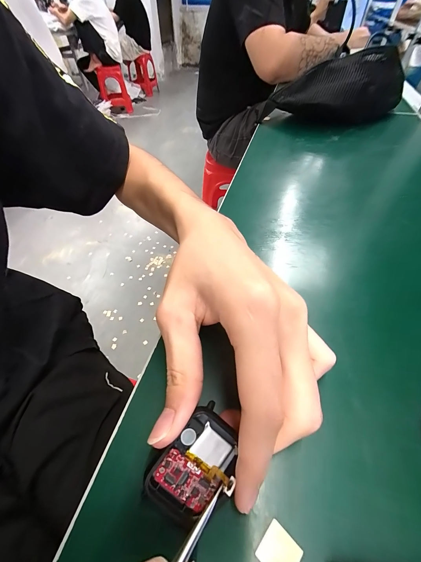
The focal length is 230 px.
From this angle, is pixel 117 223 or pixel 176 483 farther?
pixel 117 223

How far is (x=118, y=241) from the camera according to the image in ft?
4.682

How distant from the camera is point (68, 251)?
1.302 metres

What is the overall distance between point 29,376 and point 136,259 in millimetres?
1066

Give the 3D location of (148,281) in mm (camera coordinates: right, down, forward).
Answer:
(-316, 5, 1193)

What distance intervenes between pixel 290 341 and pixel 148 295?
1.079 m

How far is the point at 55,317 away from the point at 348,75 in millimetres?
595

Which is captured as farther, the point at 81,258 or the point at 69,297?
the point at 81,258

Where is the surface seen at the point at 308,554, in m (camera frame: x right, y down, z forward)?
(0.043, 0.120, 0.103)

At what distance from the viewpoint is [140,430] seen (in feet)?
0.435

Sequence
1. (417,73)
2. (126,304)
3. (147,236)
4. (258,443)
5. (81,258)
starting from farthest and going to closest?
(417,73), (147,236), (81,258), (126,304), (258,443)

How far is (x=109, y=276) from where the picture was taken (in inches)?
47.84

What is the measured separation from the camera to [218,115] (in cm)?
88.1

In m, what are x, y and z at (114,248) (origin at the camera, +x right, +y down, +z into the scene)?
(-0.556, -0.191, 1.356)

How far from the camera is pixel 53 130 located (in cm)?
21.8

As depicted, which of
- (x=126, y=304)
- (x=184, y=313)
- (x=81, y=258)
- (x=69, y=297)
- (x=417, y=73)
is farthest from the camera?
(x=417, y=73)

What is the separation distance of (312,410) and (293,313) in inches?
1.75

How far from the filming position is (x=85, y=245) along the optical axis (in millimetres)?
1438

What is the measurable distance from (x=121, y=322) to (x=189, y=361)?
1.001 m

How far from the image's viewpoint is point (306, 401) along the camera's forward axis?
0.351 feet

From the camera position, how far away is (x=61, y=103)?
21.5 centimetres

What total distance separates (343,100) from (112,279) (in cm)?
112.7

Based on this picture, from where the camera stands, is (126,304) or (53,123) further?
(126,304)
